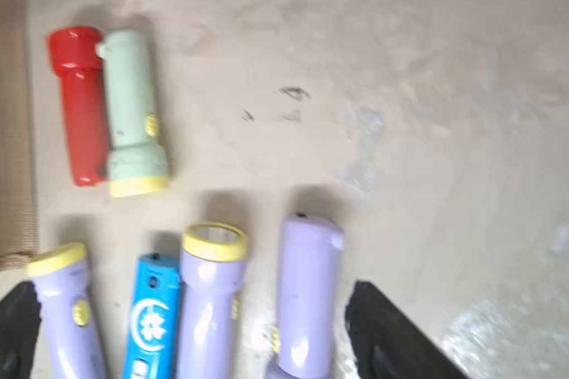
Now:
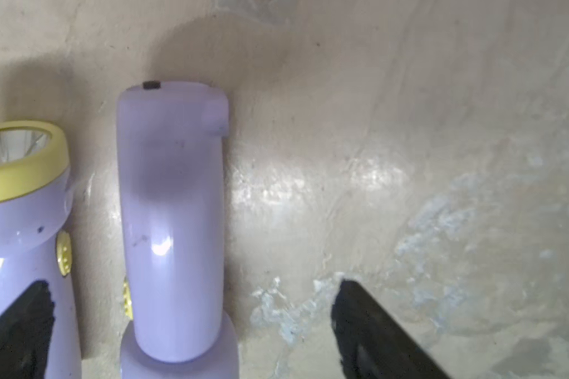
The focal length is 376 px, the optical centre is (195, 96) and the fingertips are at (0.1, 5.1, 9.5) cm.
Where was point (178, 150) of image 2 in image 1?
[318, 252]
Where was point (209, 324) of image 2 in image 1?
[324, 361]
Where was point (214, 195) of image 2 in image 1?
[334, 281]
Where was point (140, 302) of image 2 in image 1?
[287, 337]
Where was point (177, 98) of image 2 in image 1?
[317, 224]
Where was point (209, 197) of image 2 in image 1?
[331, 283]
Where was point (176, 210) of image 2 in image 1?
[315, 284]
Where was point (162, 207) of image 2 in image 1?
[307, 281]
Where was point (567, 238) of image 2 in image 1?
[556, 357]
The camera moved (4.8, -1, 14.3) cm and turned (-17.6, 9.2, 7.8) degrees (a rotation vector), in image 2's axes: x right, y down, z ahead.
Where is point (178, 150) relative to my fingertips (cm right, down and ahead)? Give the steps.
In image 1: (318, 252)
Lens distortion: small
Corrected for the turn = (318, 252) rotated by (17.6, -9.2, -7.8) degrees = (258, 113)
Shift in x = 258 - 178 = 80 px
Pixels from centre = 258 - 195 = 63 px
Depth = (focal length × move right - pixels from centre × move ahead) / shift = (376 × 4.8 - 63 × 14.3) / 80 = (1804.8 - 900.9) / 80 = 903.9 / 80 = 11.3 cm
Right of the camera = (x - centre x) × depth / focal length = (178 - 195) × 11.3 / 376 = -0.5 cm
Down from the camera = (y - centre y) × depth / focal length = (150 - 96) × 11.3 / 376 = 1.6 cm
Offset = (right, down, depth) - fingertips = (-0.5, 1.6, 11.3) - (0.1, 5.1, 9.5) = (-0.6, -3.5, 1.8) cm
Between the fingers? no
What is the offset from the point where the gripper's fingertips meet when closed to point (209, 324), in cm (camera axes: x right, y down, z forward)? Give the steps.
In image 1: (324, 361)
Lens distortion: small, but non-square pixels can throw off triangulation
Estimated depth ≈ 13.0 cm
Right of the camera ≈ 0.5 cm
Down from the camera ≈ 7.4 cm
Offset = (right, down, depth) - fingertips = (0.5, 7.4, 13.0) - (0.1, 5.1, 9.5) = (0.4, 2.3, 3.5) cm
Between the fingers? no
